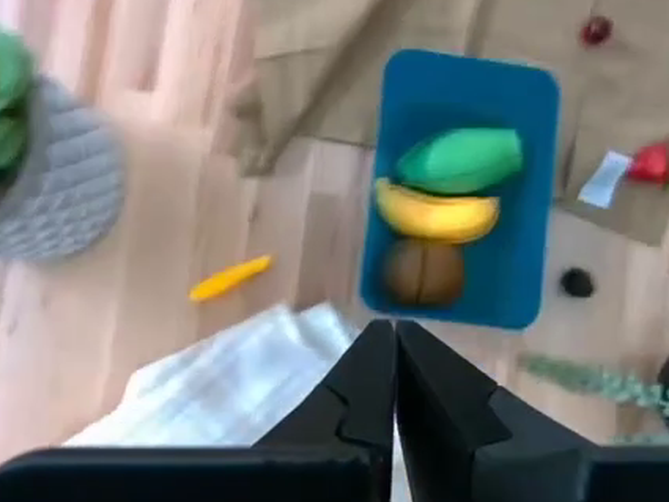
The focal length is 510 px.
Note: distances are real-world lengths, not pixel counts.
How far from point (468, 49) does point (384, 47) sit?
70mm

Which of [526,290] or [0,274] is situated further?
[0,274]

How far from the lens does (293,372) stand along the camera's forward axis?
1.216 feet

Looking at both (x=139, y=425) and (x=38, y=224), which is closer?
(x=38, y=224)

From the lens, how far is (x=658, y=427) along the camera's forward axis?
40.3 cm

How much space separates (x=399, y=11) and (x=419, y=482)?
1.362ft

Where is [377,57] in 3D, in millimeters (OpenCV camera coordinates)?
(36, -160, 423)

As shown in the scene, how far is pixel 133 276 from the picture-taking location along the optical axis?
40.0 cm

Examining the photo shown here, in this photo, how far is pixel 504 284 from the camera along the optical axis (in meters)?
0.382

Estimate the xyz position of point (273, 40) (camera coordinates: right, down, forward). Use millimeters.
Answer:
(-50, -173, 421)

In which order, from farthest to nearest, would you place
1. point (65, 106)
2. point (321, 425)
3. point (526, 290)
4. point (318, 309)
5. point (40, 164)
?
point (318, 309)
point (526, 290)
point (65, 106)
point (40, 164)
point (321, 425)

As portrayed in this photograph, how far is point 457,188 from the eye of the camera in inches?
14.91

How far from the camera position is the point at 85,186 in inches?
13.27

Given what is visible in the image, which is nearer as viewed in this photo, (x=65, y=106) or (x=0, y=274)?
(x=65, y=106)

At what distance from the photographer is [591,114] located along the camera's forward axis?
0.419 m

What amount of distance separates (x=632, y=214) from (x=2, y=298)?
0.505 metres

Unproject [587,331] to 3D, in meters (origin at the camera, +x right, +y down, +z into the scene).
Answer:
(0.207, 0.066, 0.406)

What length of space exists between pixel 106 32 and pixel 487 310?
14.63 inches

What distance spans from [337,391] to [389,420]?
0.010 metres

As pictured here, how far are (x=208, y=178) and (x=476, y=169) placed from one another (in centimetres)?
20.7

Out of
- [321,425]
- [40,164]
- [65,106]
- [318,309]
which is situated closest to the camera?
[321,425]

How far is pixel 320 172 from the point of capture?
1.357 ft

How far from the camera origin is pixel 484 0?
0.427 metres
